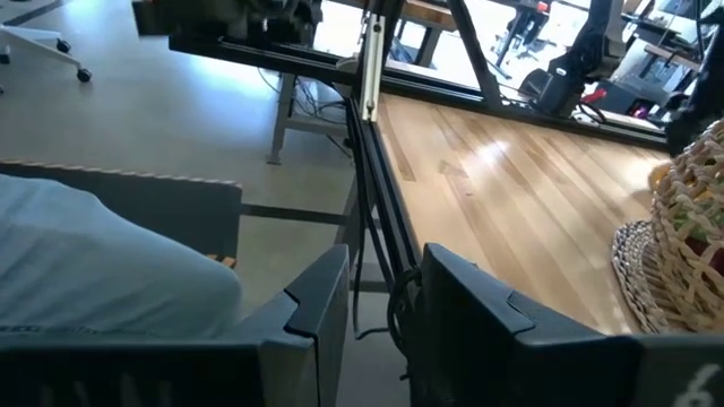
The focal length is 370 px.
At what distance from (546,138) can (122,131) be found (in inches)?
69.59

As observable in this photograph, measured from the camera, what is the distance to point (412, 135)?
48.3 cm

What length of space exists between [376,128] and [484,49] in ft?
0.776

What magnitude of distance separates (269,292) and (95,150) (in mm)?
1001

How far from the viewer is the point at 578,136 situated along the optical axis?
66.5 cm

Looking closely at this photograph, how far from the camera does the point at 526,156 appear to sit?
0.531 meters

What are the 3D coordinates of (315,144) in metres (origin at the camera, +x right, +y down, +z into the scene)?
(-0.245, -0.326, 2.025)

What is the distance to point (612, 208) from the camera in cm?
47.3

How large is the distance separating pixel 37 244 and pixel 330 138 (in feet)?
5.798

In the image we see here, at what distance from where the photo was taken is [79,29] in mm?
2383

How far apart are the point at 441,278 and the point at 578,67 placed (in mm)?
668

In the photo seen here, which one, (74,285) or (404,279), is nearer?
(404,279)

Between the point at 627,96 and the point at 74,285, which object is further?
the point at 627,96

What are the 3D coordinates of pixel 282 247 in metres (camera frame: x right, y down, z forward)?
(-0.293, 0.163, 1.394)

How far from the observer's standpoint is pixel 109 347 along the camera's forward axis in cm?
3.6

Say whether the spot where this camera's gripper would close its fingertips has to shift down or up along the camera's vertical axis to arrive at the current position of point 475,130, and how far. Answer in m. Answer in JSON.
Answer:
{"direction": "up", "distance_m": 0.128}

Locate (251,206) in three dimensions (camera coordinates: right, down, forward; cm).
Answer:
(-44.3, 1.1, 151.3)

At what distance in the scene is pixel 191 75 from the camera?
230.2 centimetres

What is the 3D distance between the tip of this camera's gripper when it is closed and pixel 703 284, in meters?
0.276

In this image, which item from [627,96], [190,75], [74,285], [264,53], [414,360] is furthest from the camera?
[627,96]

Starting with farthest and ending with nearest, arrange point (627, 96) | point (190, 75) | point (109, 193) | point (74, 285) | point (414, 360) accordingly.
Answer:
1. point (627, 96)
2. point (190, 75)
3. point (109, 193)
4. point (74, 285)
5. point (414, 360)

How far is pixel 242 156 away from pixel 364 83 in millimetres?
1388

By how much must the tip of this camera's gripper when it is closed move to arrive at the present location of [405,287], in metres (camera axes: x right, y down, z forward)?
(0.021, 0.040, 0.148)

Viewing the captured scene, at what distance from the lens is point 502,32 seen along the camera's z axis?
3578 mm

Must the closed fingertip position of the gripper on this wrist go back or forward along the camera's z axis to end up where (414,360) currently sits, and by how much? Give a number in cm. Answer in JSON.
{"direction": "forward", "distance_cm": 13.4}

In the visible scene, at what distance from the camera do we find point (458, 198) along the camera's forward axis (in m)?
0.391
